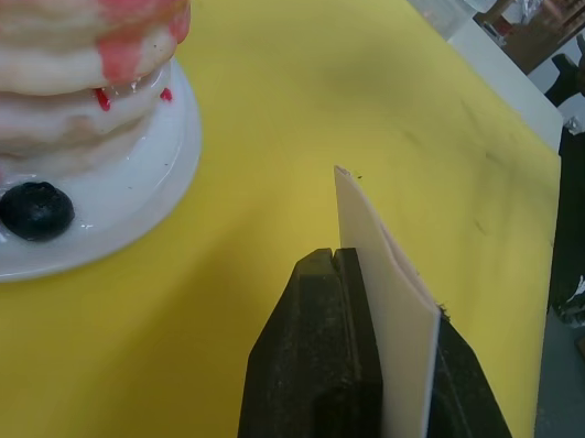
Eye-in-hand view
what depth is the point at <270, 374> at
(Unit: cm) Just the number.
5.8

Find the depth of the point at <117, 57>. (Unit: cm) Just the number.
8.8

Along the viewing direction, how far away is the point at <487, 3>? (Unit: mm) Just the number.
392

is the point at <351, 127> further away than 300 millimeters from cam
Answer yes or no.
no

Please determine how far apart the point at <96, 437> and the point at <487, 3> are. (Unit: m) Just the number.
0.444

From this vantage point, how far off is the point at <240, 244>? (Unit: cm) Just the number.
14.0

